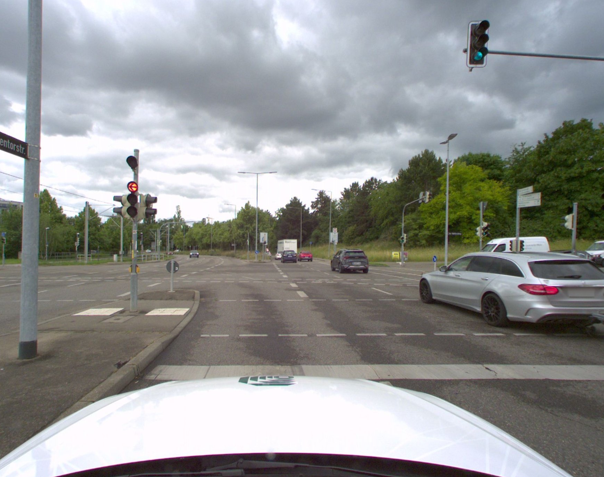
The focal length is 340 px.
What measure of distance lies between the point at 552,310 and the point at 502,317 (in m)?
1.05

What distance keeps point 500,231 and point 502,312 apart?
155ft

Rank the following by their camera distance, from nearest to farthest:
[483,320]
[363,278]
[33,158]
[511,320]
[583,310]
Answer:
[33,158]
[583,310]
[511,320]
[483,320]
[363,278]

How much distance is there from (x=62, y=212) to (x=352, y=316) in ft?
229

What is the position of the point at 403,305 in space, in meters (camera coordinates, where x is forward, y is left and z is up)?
(9.29, -2.61, -1.78)

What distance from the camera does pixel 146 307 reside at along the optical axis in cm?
825

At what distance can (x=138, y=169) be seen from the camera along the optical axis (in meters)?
7.79

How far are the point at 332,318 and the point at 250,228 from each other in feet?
179

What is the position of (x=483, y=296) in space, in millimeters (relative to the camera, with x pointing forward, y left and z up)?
(7432, -3668, -1197)

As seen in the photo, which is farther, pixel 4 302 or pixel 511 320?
pixel 4 302

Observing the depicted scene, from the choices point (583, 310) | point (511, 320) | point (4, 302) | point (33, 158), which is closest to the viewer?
point (33, 158)

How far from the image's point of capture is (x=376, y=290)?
12.5 meters

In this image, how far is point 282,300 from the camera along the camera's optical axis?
1000 centimetres

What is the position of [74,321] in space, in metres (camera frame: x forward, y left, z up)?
(6.66, 4.90, -1.76)

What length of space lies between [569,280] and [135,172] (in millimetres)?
8740

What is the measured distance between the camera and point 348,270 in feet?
74.4

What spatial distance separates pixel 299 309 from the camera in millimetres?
8482

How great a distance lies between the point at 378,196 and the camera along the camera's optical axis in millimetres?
61514

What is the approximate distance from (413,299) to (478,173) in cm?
4488

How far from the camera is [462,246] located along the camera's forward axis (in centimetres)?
4749

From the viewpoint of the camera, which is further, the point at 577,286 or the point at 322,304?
the point at 322,304

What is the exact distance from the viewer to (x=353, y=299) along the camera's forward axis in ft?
34.0

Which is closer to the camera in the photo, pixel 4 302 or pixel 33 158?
pixel 33 158
